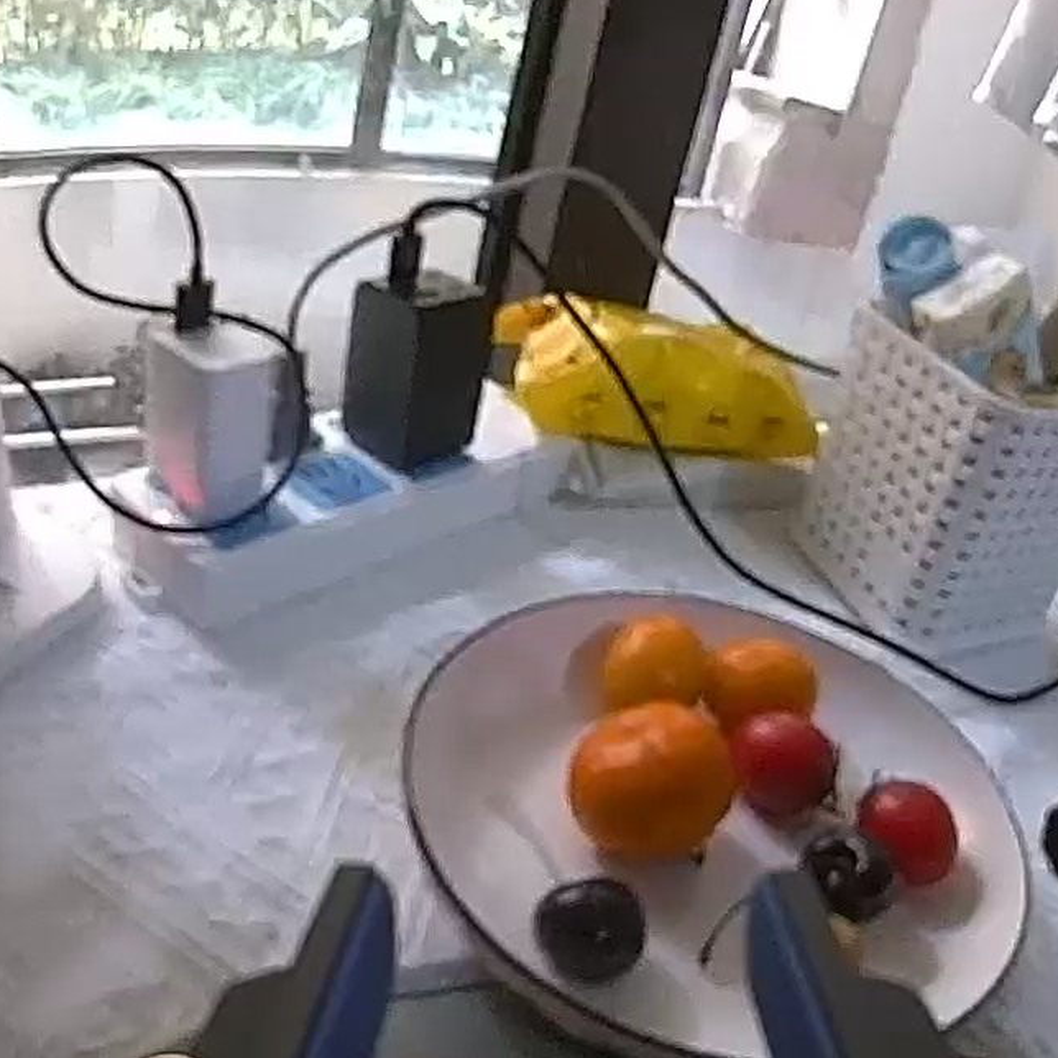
Question: Tap the large orange located at (656, 768) on its side nearest the small red fruit located at (902, 814). Does it scoot right or left as the camera sees it?
(a) right
(b) left
Answer: (b) left

Question: Does a tool sliding straight from the large orange located at (656, 768) to the small red fruit located at (902, 814) move toward the image's right edge?
(a) yes
(b) no
Answer: (a) yes

